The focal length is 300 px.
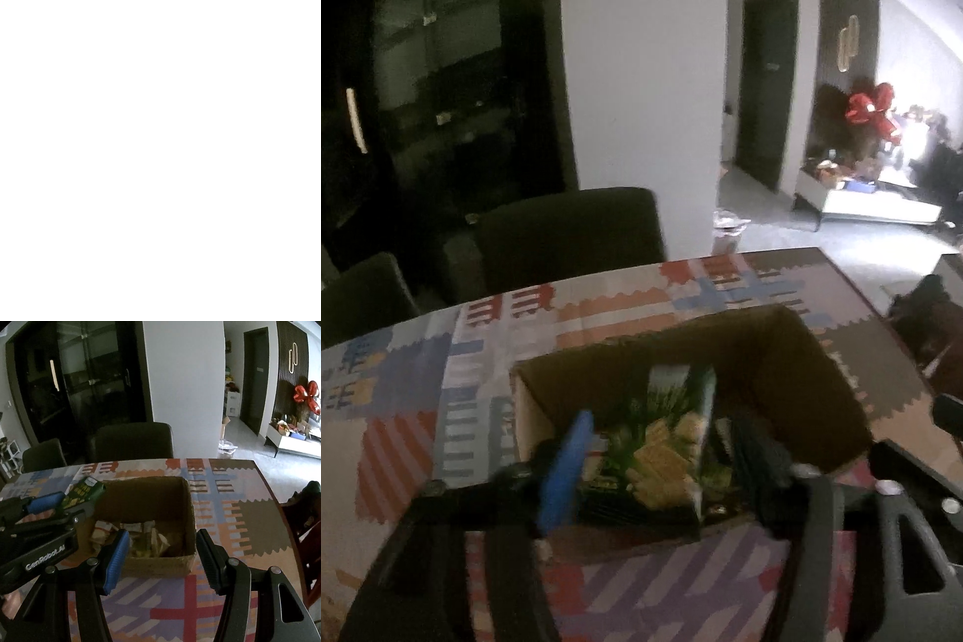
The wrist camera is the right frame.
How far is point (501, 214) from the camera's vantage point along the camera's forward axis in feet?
1.741

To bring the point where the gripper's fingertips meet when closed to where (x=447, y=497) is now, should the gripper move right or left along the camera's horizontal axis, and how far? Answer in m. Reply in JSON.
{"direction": "left", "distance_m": 0.064}

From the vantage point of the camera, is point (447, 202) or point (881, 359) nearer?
point (881, 359)

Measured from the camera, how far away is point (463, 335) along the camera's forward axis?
449 millimetres

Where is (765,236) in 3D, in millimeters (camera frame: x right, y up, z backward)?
(851, 597, -1941)

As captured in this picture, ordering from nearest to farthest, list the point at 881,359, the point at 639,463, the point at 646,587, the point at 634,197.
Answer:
the point at 639,463 → the point at 646,587 → the point at 881,359 → the point at 634,197

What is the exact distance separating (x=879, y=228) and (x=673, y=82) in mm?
2413

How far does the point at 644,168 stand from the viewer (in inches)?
44.56

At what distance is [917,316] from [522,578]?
0.715 m

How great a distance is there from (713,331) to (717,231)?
1.427m

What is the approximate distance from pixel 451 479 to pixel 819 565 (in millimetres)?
395

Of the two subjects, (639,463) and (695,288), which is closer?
(639,463)

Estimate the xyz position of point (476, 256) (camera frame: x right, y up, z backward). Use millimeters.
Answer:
(-832, 329, -1339)

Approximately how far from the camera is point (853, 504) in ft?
0.179

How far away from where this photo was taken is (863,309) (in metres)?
0.437

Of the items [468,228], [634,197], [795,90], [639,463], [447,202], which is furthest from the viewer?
[795,90]

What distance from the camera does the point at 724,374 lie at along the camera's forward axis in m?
0.297

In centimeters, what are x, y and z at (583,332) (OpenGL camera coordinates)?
(-8.5, -1.6, -43.6)

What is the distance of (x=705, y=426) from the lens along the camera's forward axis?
108mm

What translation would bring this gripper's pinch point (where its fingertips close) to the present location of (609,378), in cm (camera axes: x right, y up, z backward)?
(-3.4, -0.6, -11.8)

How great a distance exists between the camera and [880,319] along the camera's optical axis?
0.415 m

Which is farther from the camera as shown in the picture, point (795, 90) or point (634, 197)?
point (795, 90)

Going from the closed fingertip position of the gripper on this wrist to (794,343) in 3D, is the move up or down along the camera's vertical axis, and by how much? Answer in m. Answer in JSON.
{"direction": "up", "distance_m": 0.023}

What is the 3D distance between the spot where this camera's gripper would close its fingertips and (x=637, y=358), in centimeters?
11.1

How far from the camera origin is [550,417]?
0.264 m

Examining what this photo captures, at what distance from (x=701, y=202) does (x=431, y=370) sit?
49.24 inches

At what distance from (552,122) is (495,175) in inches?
13.24
